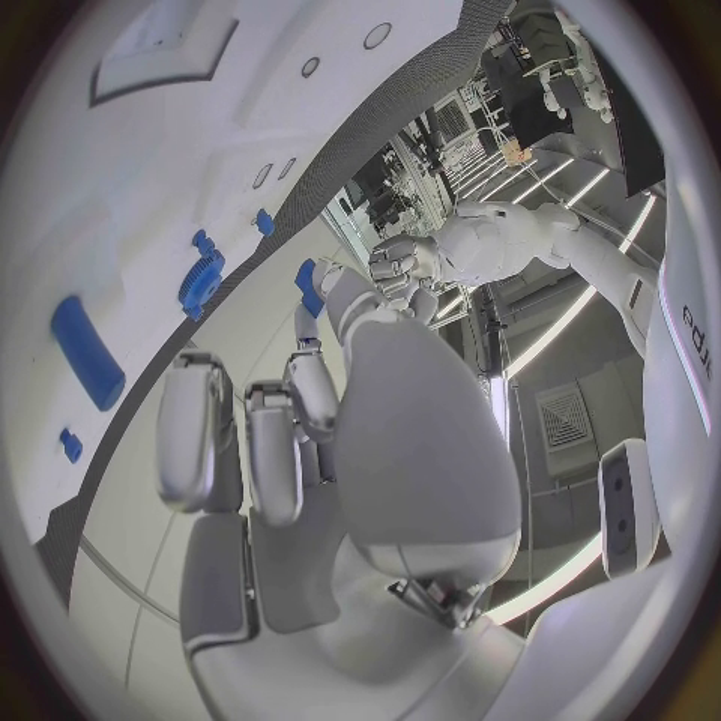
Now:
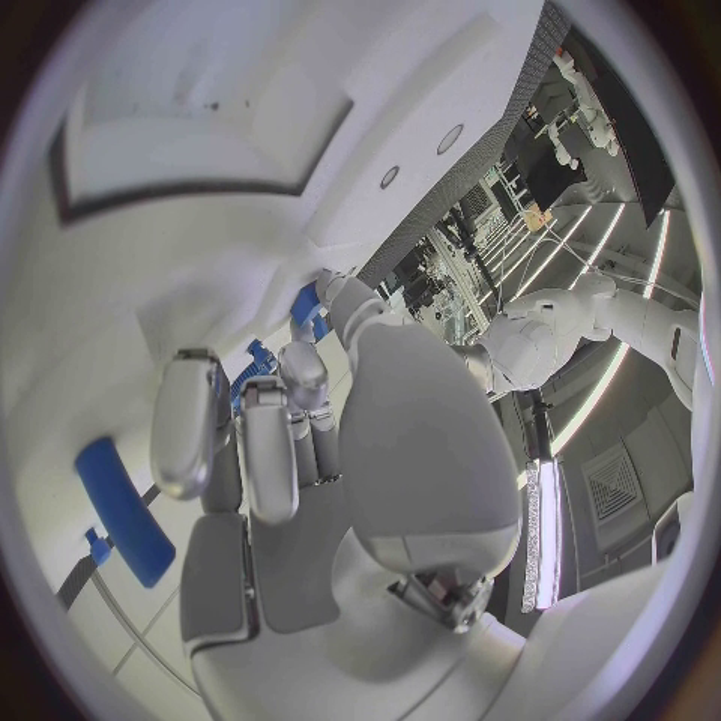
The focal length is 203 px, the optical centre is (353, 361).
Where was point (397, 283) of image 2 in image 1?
[362, 197]
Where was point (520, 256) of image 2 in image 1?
[494, 186]
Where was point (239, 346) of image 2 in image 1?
[183, 237]
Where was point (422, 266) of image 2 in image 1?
[388, 181]
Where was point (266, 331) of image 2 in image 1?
[207, 219]
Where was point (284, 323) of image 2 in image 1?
[225, 213]
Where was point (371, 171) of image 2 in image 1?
[288, 60]
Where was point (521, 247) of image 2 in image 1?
[497, 178]
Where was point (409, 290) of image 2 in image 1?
[374, 205]
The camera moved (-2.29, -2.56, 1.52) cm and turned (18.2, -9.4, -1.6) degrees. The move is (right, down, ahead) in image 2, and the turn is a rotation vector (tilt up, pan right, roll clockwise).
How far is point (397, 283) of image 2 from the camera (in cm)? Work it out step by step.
In image 1: (362, 197)
Lens distortion: too large to triangulate
Depth ≈ 166.1 cm
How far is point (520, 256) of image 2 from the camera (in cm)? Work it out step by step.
In image 1: (494, 186)
Lens distortion: too large to triangulate
Depth ≈ 263.8 cm
